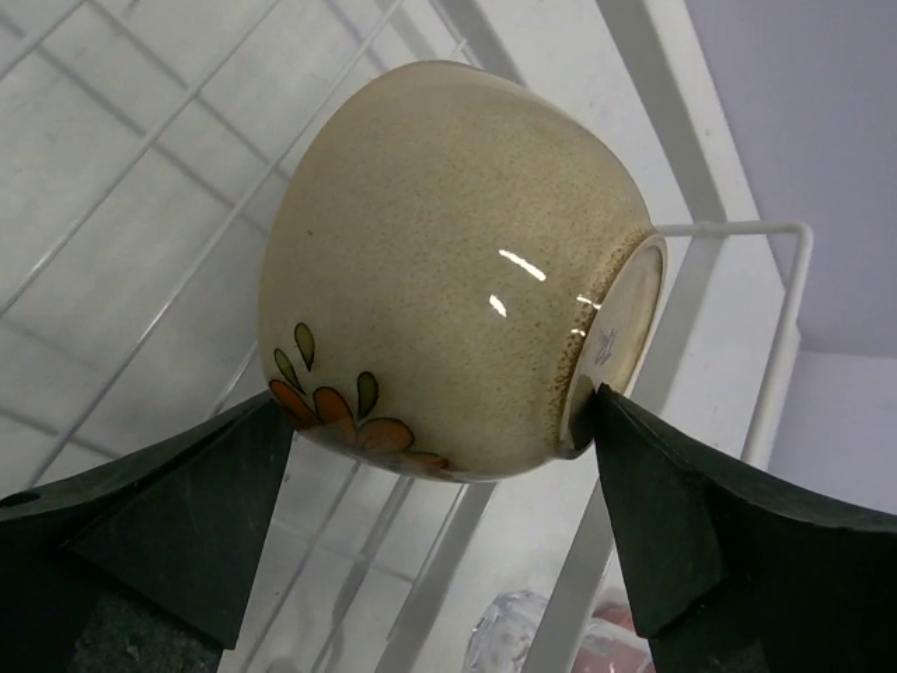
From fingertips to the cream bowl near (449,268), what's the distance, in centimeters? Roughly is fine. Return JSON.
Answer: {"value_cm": 5}
